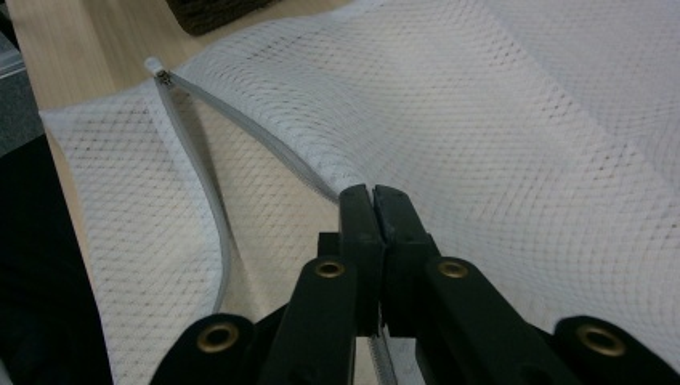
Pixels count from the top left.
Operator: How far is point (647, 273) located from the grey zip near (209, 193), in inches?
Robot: It's about 9.6in.
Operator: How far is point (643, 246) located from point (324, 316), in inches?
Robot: It's about 8.4in.
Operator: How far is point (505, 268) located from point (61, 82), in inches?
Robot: It's about 12.5in.
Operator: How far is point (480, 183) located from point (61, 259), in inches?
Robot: It's about 12.2in.
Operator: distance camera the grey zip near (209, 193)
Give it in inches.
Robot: It's 8.0in away.
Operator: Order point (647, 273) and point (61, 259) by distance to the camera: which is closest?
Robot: Point (647, 273) is nearer the lens.
